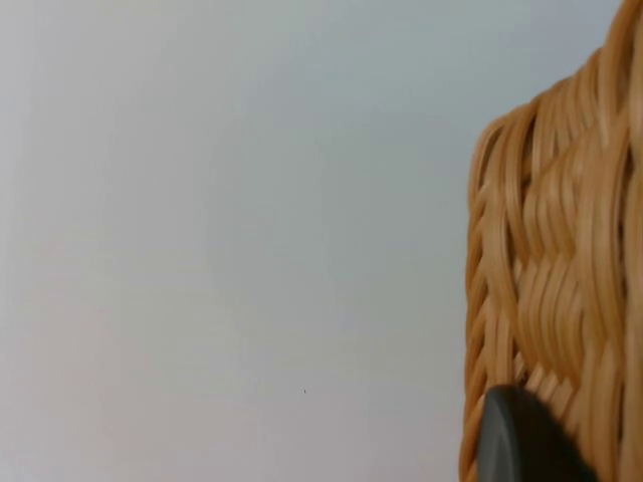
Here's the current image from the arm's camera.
Prompt: Any idea how far point (584,431) is from point (151,318) in centimetres? Number only.
Response: 17.6

Prompt: Any idea how far point (499,266) is from point (68,40) in centimetres? Number only.
Response: 20.3

Prompt: Any idea how far point (542,165) is from point (172,152) in centimetres? Number only.
Response: 17.2

Prompt: the depth at point (542,165) in centimetres? Number only.
Response: 11.7

Prompt: Distance of point (499,266) from the lens in centimetres? Number only.
Response: 12.4

Prompt: Is the camera closer to point (584,431) than to point (172,152)? Answer yes or no.
Response: yes

Prompt: What's the camera depth reading for point (151,318) in centimetres? Number only.
Response: 23.6

